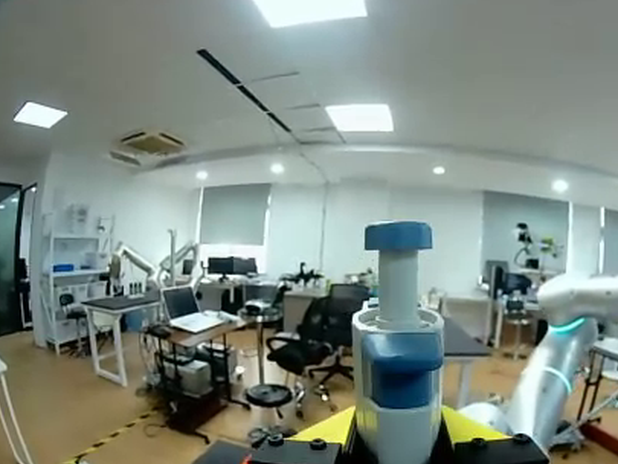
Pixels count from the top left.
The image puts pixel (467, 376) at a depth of 1.59 metres.
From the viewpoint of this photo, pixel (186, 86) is 2.51 metres away.
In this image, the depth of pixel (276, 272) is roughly 5.68 metres.
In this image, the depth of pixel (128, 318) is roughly 4.47 metres.
